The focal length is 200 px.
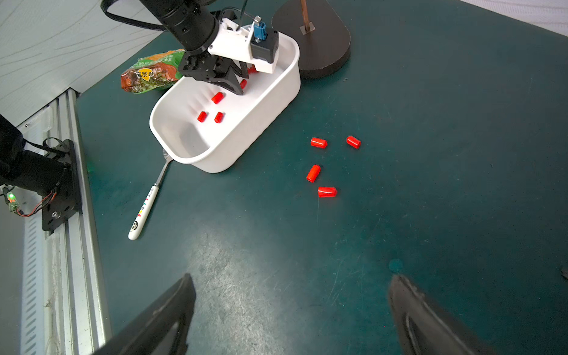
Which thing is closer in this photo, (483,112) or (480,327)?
(480,327)

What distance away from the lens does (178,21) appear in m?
0.253

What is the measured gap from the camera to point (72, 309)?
1.008 feet

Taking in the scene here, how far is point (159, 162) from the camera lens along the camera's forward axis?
38.6cm

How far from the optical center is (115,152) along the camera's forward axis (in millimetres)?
428

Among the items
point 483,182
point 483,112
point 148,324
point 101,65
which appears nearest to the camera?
point 148,324

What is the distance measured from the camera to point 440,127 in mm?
279

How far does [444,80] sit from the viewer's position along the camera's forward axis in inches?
12.06

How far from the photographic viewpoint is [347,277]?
9.33 inches

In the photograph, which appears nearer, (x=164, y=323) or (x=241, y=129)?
(x=164, y=323)

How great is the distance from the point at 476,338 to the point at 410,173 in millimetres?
237

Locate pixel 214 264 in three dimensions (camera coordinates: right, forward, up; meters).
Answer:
(-0.094, 0.282, -0.111)

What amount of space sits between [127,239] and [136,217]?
34 mm

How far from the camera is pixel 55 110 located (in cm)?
55.1

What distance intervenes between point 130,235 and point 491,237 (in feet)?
1.576

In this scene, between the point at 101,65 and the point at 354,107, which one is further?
the point at 101,65

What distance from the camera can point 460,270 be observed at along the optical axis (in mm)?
214

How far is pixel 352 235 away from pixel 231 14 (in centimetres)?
32.0

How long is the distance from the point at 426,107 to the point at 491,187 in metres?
0.129

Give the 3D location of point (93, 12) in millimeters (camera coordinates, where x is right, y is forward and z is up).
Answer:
(-471, 506, 379)

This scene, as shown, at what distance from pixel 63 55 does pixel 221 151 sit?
59.8 centimetres

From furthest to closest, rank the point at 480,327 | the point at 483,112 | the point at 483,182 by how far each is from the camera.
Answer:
the point at 483,112
the point at 483,182
the point at 480,327

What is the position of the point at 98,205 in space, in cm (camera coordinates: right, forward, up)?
(-34.0, 38.0, -4.8)
